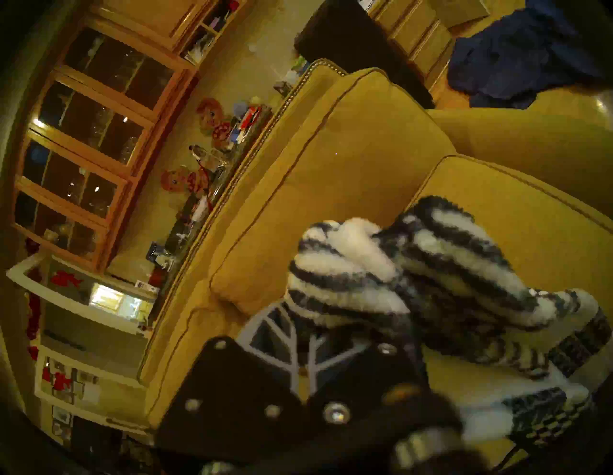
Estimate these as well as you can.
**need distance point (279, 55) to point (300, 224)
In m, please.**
1.827 m.

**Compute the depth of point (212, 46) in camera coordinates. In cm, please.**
133.2 cm.

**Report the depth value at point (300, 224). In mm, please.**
482 mm.

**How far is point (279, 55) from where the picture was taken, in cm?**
166.6 cm.

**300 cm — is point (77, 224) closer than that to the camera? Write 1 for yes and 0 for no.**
1

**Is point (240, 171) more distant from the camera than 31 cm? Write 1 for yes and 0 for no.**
1

